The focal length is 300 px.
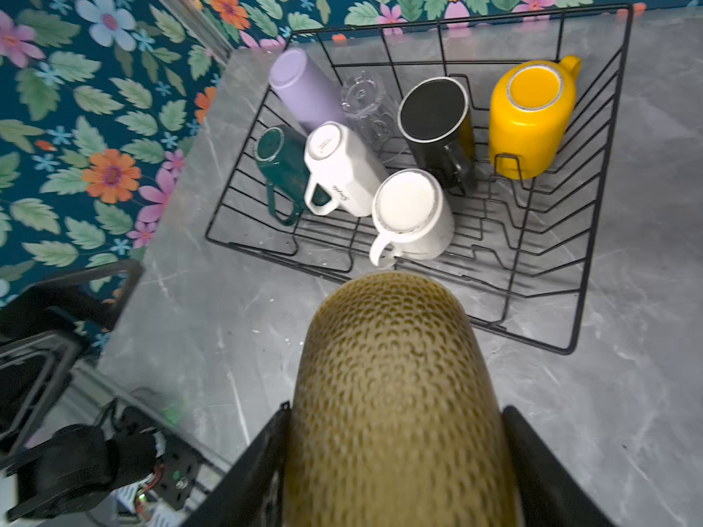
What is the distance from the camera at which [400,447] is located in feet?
0.22

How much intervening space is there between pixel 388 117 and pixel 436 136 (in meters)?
0.11

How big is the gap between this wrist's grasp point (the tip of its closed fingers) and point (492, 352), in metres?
0.29

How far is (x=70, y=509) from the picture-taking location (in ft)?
1.36

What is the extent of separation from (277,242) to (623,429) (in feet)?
1.69

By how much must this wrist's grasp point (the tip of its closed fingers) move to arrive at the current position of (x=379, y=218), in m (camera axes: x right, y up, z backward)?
(0.021, 0.095, -0.230)

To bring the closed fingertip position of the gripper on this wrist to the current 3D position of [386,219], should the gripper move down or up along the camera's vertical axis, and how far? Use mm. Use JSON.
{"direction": "up", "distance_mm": 93}

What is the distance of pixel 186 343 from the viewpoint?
1.877 ft

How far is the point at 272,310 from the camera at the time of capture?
503 mm

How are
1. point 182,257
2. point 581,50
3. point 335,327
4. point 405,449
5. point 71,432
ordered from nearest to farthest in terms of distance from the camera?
point 405,449 → point 335,327 → point 581,50 → point 71,432 → point 182,257

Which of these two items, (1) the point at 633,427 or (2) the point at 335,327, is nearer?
(2) the point at 335,327

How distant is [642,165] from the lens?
302 mm

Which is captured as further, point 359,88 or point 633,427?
point 359,88

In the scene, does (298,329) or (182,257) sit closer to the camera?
(298,329)

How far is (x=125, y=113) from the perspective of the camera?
27.13 inches

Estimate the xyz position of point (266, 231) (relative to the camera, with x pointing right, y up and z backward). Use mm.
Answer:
(-144, 55, -552)

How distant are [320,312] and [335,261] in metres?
0.36

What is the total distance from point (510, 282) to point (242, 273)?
17.26 inches

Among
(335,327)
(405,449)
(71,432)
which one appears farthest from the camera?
(71,432)

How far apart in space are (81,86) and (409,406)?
83.3cm

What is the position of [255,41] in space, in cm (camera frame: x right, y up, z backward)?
(-22.3, 49.7, -73.0)

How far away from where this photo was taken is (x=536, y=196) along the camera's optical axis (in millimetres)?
350

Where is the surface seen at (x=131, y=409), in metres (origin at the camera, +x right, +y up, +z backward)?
(-0.371, -0.234, -0.577)

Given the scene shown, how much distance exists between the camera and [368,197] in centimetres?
39.2

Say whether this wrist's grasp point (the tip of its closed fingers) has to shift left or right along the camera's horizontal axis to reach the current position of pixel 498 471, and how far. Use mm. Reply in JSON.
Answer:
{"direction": "right", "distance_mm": 22}

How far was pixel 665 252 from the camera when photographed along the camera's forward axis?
0.28 meters

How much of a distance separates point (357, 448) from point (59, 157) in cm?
80.6
